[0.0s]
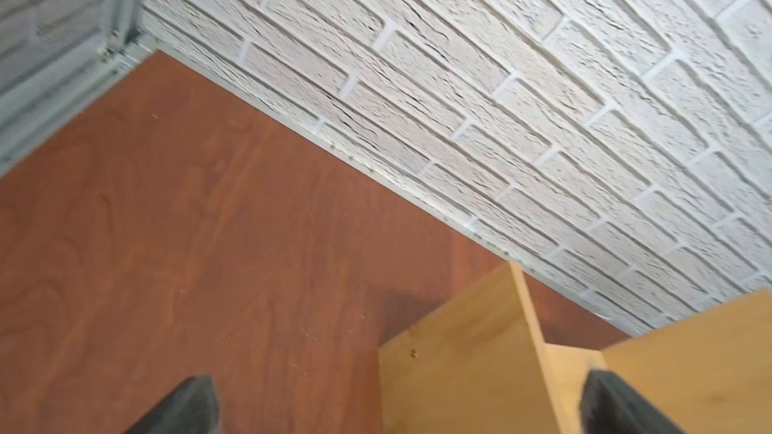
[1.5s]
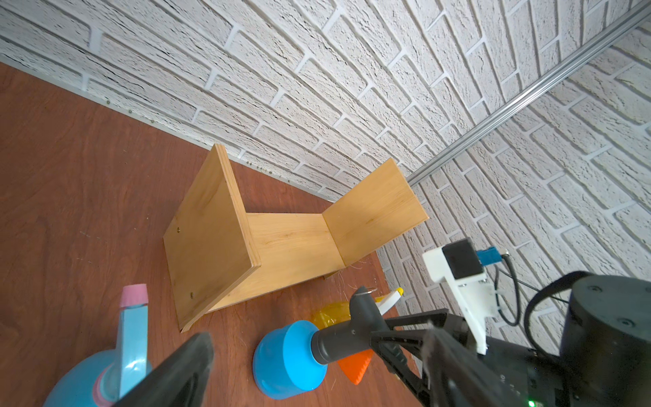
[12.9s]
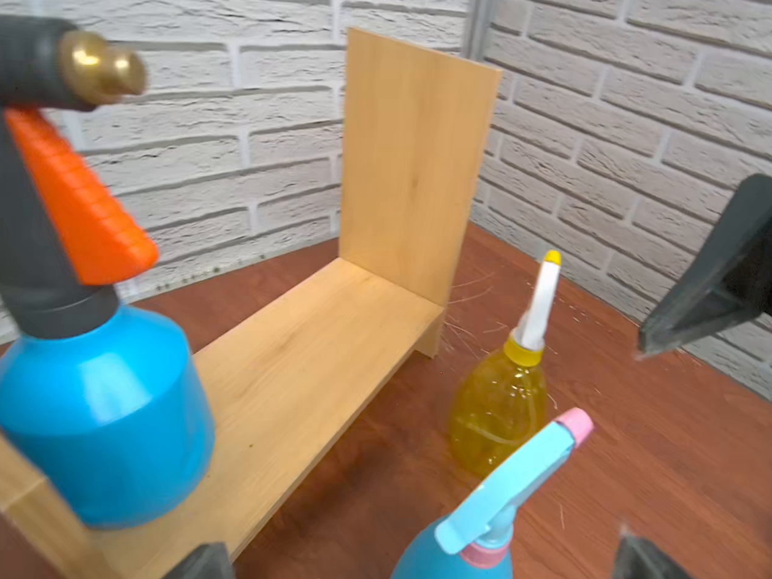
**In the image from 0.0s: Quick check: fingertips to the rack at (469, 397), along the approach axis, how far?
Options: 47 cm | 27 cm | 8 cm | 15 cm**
15 cm

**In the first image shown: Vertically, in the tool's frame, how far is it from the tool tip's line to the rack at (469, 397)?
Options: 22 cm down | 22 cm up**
22 cm down

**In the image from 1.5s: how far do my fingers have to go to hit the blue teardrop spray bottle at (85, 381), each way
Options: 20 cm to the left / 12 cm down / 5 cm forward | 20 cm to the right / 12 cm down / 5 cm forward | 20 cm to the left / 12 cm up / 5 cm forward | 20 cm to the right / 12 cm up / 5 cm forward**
20 cm to the left / 12 cm down / 5 cm forward

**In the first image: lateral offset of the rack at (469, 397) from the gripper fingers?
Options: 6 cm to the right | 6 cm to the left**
6 cm to the right

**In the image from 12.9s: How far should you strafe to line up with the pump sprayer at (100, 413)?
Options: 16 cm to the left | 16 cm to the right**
16 cm to the left

